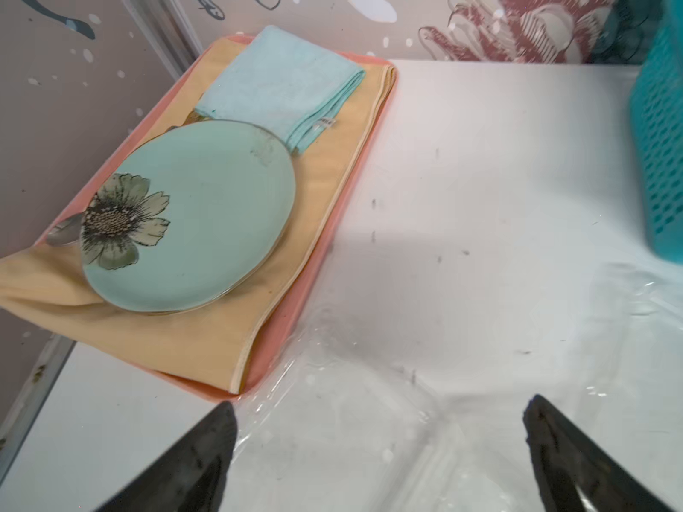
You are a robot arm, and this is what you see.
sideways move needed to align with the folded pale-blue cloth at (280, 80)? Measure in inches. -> Should be 4.3 inches left.
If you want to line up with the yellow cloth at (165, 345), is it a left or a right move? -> Looks like left.
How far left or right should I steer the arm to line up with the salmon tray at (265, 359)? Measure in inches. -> For the salmon tray: 3.2 inches left.
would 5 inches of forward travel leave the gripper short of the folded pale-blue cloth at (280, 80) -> yes
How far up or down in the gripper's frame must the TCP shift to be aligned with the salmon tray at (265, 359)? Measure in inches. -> Shift 3.0 inches down.
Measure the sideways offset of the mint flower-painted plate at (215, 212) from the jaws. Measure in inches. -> Best guess: 5.8 inches left.
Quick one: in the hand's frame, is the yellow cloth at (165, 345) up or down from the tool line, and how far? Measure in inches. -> Go 2.6 inches down.
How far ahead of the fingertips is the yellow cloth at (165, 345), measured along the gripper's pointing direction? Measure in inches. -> 3.8 inches forward.
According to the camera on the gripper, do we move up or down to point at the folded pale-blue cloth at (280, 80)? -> The gripper should go up.
